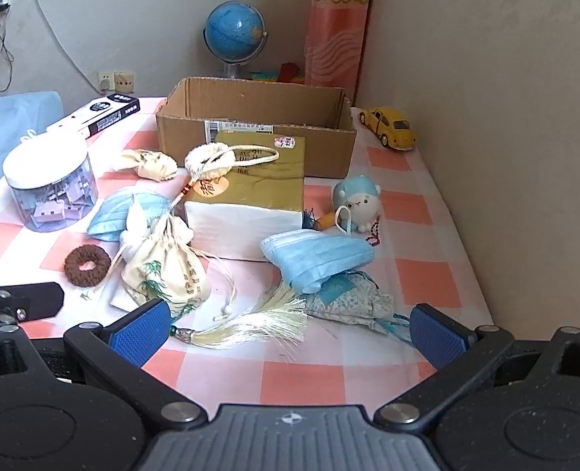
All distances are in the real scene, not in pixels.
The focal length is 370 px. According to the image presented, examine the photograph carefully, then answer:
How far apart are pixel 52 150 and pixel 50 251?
105 mm

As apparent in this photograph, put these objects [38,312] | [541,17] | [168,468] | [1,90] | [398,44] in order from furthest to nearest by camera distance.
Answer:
[1,90], [398,44], [541,17], [38,312], [168,468]

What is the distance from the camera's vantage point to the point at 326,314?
27.5cm

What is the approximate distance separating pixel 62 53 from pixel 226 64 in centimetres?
76.1

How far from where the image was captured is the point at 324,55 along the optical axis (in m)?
0.898

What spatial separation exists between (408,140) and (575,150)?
12.07 inches

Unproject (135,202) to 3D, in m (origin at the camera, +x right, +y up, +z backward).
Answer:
(-0.130, 0.027, -0.295)

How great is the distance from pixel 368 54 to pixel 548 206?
755 mm

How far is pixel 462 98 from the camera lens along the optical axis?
1.263ft

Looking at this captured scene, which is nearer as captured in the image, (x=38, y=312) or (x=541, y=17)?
(x=38, y=312)

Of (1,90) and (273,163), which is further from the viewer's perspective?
(1,90)

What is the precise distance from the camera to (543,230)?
24.2cm

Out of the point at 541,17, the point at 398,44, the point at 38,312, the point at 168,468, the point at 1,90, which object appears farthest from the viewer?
the point at 1,90

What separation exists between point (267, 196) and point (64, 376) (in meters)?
0.233

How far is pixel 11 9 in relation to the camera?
1041 millimetres

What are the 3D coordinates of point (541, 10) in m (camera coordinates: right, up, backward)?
(0.214, 0.187, -0.218)

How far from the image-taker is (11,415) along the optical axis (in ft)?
0.149

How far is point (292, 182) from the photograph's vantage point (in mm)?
316

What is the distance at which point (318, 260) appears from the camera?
268 millimetres

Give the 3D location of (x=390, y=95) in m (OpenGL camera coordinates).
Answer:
(0.197, 0.272, -0.672)

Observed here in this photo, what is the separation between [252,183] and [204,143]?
0.129 meters

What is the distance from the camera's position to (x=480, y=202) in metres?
0.341
